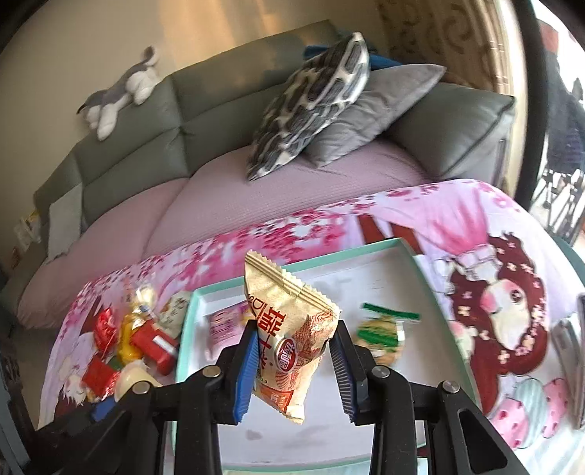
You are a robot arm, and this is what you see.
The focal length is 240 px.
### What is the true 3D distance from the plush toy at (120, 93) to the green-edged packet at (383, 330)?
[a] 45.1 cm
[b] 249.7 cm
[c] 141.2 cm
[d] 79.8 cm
c

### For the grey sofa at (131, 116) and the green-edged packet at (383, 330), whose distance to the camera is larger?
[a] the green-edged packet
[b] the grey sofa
b

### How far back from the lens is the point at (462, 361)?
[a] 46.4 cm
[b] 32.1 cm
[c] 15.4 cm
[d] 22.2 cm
c

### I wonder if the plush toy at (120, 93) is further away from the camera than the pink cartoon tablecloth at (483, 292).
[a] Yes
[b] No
a

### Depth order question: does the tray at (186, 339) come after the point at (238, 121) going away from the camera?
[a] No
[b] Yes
a

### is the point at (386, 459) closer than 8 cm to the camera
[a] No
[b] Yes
b

